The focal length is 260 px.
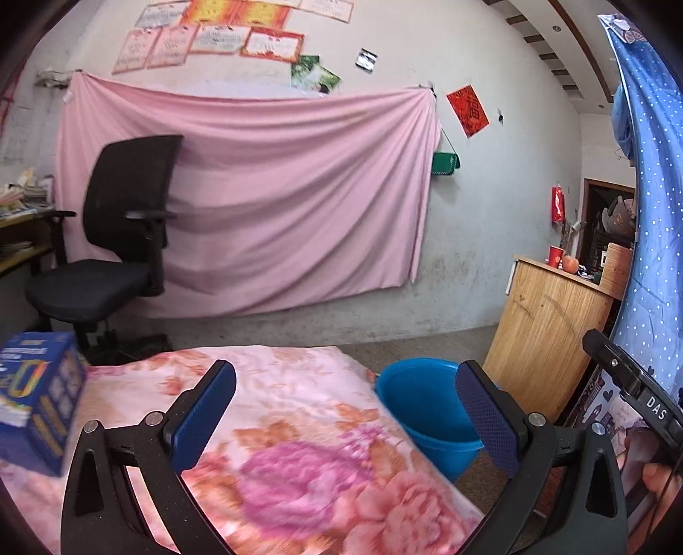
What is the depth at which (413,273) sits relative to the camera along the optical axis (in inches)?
55.51

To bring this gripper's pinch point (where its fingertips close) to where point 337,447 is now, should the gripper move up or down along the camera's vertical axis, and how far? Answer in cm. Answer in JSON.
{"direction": "down", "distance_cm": 14.4}

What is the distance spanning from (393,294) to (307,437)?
1.310 m

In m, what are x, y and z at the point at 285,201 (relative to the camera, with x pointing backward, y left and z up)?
(-1.063, 0.245, 0.368)

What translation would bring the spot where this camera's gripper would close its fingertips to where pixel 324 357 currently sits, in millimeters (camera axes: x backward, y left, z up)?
(-328, 33, -91)

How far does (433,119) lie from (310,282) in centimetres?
113.5

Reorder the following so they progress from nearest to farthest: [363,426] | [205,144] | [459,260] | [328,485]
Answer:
[328,485]
[363,426]
[205,144]
[459,260]

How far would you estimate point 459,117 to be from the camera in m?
1.308

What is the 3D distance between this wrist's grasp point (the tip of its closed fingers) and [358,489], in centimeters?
17.6

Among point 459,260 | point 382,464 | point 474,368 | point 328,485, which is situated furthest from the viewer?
point 459,260

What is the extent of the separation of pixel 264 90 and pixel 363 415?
4.113 ft

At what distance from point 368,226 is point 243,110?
0.795 metres

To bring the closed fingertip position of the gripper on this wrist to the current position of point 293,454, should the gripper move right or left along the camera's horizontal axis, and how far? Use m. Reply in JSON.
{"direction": "left", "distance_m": 0.052}

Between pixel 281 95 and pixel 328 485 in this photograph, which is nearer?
pixel 328 485

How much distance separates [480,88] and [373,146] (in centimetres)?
116.8

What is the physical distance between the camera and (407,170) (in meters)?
1.212

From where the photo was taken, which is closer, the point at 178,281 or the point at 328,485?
the point at 328,485

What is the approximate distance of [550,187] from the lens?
77.04 inches

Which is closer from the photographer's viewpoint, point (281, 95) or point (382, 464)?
point (382, 464)

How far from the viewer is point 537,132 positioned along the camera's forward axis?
1.666 metres

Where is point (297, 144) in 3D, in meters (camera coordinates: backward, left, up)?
(-1.003, 0.194, 0.620)

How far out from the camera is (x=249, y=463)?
0.205 metres

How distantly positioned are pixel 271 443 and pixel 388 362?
1203 millimetres

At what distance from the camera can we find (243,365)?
1.280 ft

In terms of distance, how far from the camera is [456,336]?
5.890ft

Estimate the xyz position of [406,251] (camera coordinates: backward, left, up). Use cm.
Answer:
(-135.0, -33.9, 19.3)

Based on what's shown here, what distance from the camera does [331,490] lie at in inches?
7.62
